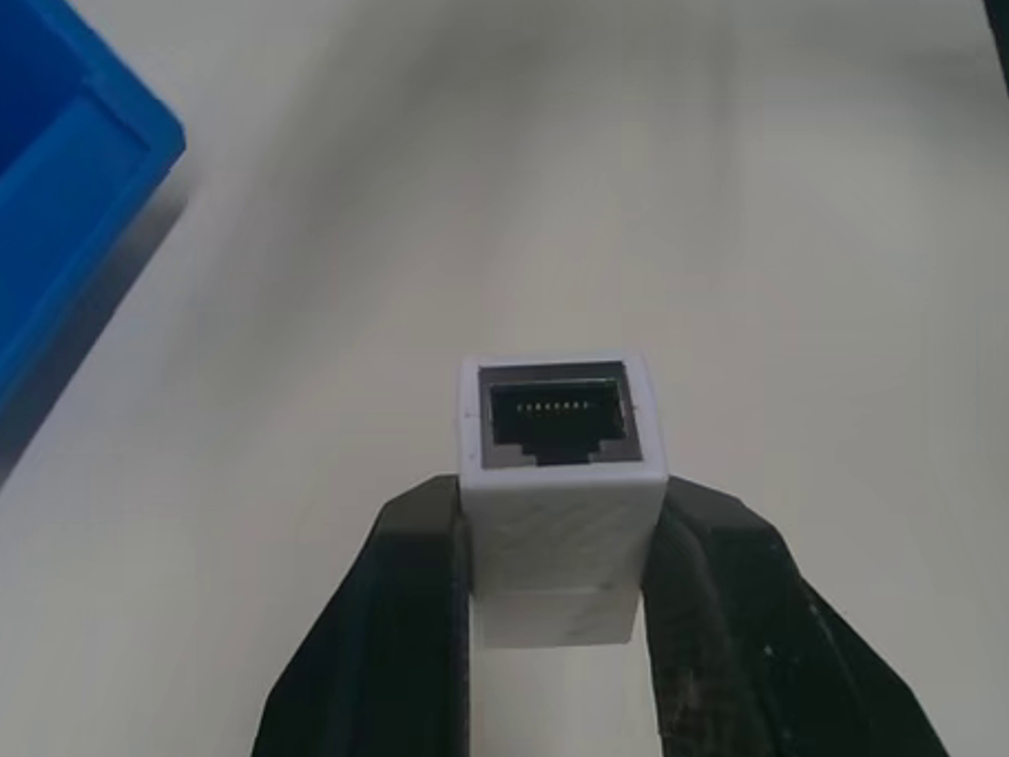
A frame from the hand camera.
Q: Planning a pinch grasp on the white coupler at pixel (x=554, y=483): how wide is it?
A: approx. 2.0 centimeters
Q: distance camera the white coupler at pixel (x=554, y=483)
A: approx. 8.6 centimeters
